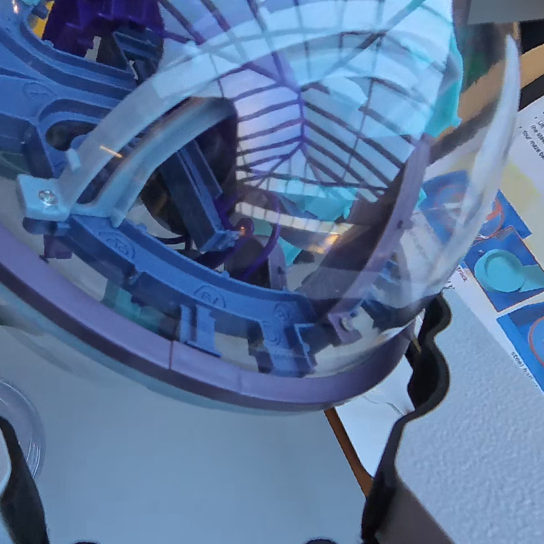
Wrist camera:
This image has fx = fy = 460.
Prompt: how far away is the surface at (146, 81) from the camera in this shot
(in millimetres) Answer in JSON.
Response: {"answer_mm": 84}

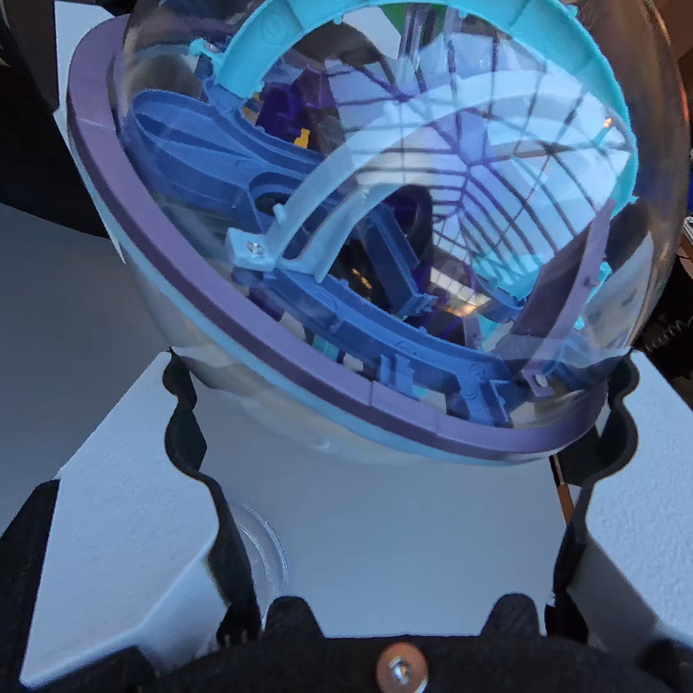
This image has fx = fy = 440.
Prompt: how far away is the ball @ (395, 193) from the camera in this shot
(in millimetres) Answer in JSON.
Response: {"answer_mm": 89}

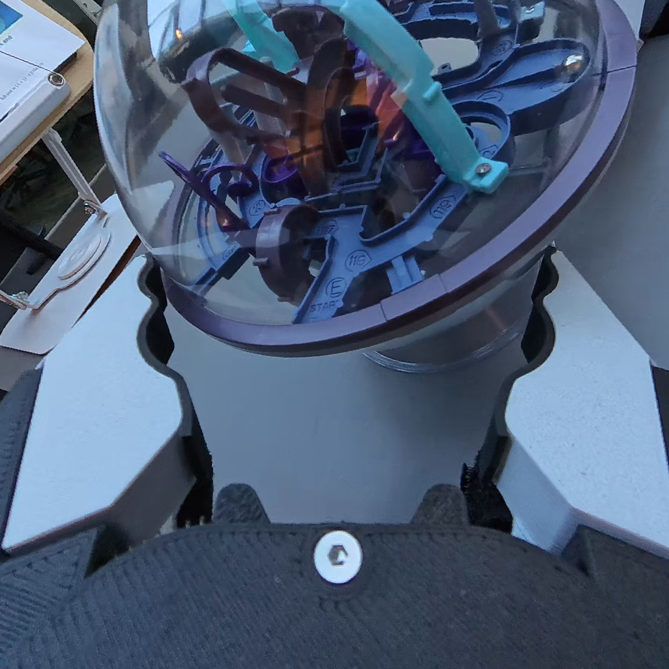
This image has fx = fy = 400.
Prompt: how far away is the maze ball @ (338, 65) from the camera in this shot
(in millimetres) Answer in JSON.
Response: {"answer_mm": 88}

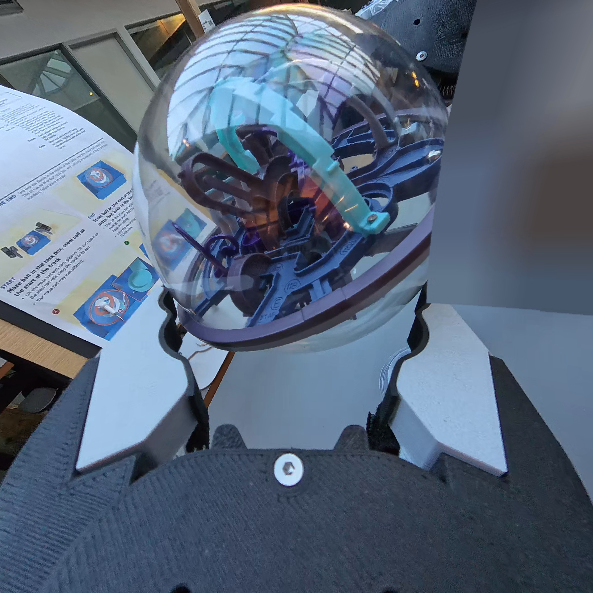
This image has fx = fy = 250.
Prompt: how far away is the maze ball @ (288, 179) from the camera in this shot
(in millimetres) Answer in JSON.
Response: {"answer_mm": 95}

